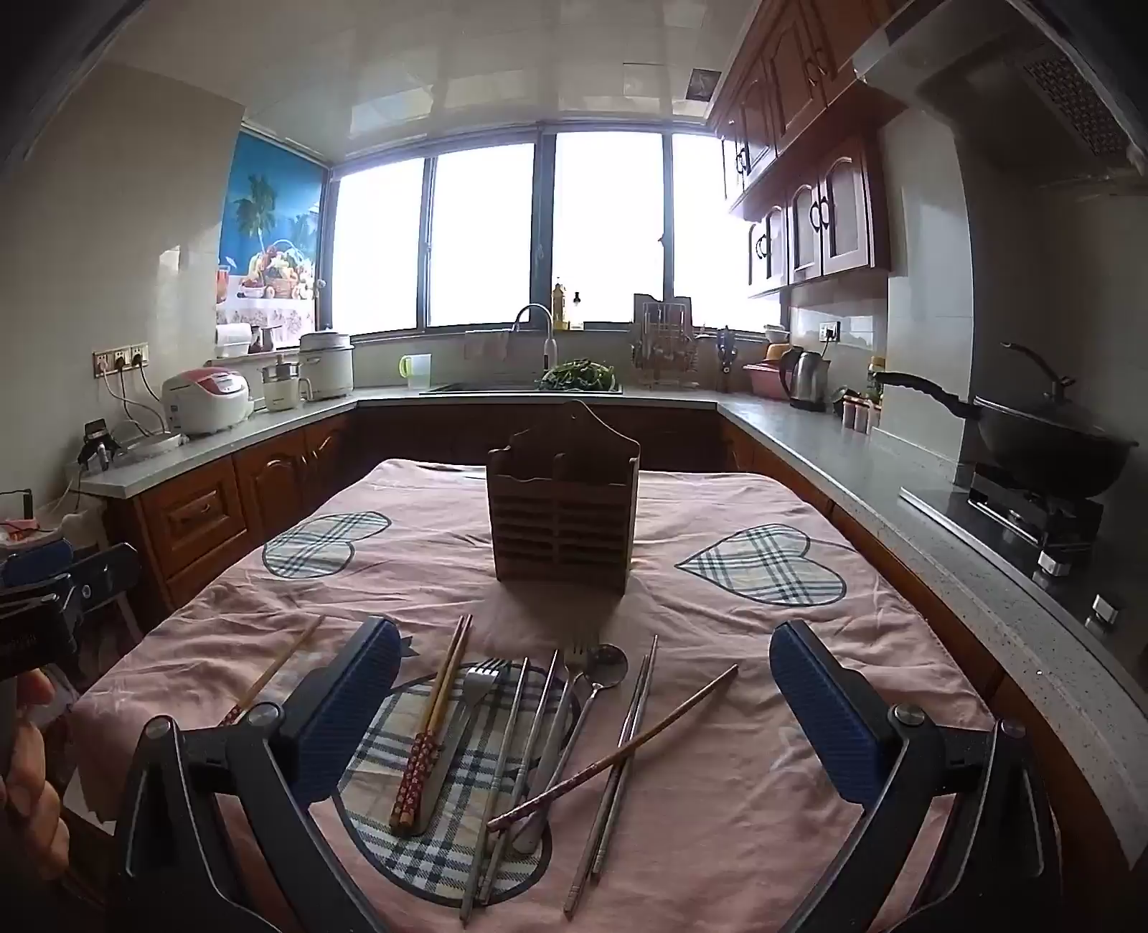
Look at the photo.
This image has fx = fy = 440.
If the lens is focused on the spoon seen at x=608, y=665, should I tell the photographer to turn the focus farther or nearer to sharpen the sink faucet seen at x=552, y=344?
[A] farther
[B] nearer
[A] farther
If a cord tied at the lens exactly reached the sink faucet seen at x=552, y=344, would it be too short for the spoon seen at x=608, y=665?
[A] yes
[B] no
[B] no
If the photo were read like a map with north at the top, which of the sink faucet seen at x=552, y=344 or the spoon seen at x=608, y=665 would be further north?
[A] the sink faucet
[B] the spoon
[A] the sink faucet
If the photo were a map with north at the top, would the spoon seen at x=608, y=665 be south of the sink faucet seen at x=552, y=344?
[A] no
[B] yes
[B] yes
